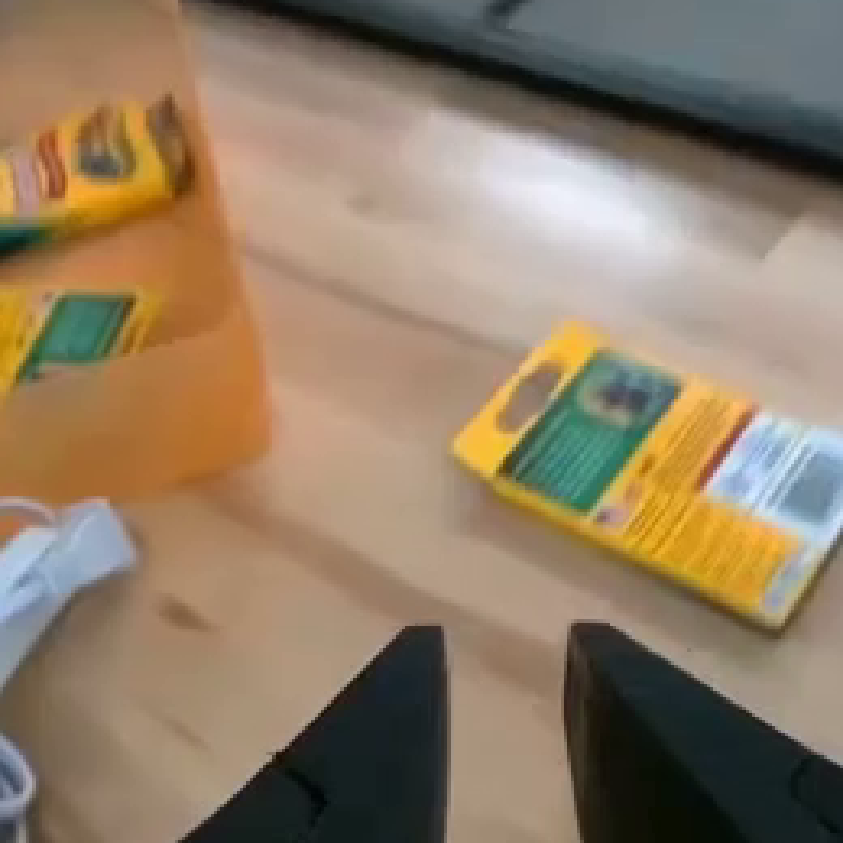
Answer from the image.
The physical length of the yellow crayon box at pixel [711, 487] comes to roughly 11.6 cm.
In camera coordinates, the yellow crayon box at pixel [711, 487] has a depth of 32.0 cm.
